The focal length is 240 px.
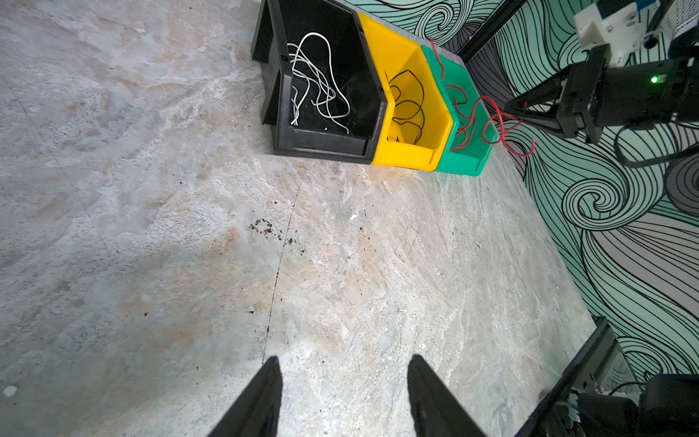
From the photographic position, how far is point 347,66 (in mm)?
318

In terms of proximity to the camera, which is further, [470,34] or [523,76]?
[470,34]

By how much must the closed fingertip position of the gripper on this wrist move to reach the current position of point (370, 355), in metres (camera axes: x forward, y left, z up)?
(0.150, -0.027, -0.070)

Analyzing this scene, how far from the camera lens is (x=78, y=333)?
15.2cm

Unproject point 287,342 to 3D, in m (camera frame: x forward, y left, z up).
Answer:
(0.210, 0.049, -0.094)

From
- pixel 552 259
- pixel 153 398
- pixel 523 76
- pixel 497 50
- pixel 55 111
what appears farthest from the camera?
pixel 497 50

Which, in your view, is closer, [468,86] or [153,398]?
[153,398]

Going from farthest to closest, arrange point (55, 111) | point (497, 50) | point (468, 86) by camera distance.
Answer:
point (497, 50) → point (468, 86) → point (55, 111)

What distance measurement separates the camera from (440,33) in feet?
2.187

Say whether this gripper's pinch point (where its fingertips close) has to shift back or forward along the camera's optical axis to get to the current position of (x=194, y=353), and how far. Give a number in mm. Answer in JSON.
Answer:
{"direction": "forward", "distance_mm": 83}

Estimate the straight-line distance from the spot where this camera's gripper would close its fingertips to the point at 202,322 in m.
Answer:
0.142

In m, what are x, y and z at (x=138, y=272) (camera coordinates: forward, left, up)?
(0.178, 0.149, -0.032)

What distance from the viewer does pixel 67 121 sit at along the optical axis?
0.189 metres

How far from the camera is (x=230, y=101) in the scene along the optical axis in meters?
0.268

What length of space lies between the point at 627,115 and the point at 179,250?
44.9cm

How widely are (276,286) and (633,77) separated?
15.83 inches

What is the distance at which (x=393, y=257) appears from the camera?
1.000 feet

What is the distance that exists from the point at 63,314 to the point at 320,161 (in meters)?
0.241

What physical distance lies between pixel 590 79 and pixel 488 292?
10.68 inches

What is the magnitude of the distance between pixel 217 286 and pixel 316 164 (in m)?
0.165

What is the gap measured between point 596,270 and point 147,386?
820mm

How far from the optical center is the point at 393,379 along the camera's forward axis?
0.808ft

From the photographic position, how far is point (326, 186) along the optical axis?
0.292 meters

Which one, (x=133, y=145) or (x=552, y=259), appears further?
(x=552, y=259)

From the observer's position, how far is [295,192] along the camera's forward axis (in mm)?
268

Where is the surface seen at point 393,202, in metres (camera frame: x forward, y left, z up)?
(0.341, -0.067, 0.028)

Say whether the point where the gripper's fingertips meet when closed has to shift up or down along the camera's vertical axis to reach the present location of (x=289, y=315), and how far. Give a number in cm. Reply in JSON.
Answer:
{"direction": "down", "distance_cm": 2.5}
